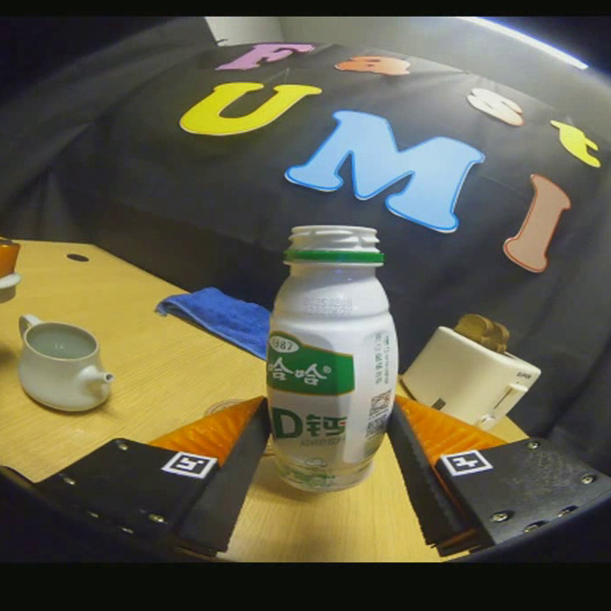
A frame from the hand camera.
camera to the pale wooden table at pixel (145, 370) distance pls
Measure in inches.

8.9 in

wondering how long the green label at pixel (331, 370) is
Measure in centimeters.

3.4 cm

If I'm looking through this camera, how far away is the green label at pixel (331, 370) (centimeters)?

10.4 cm

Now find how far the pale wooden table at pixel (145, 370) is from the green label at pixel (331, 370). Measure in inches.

8.0 in

